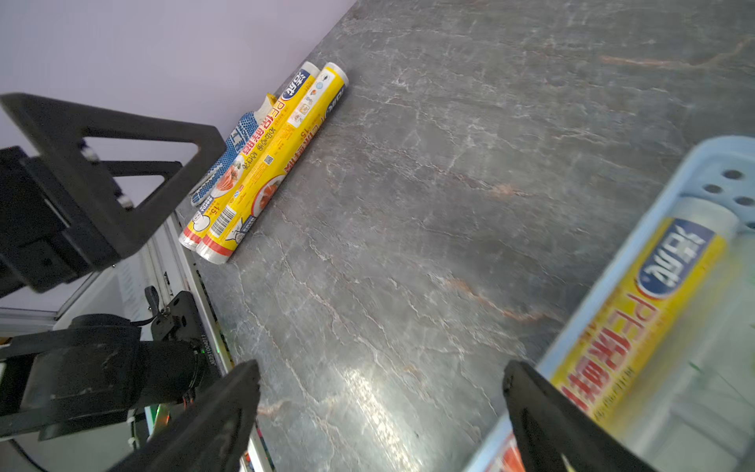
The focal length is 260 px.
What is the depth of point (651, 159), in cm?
22.7
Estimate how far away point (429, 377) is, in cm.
23.2
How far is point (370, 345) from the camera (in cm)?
26.0
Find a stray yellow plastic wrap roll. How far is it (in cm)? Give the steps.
Location: (271, 168)
Endpoints: (207, 260), (340, 68)
Apparent span = √((340 − 207)² + (260 − 68)²) = 234 px
Physical span ≈ 29.9 cm
Depth = focal length × physical span / apparent span = 260 × 29.9 / 234 = 33.2 cm
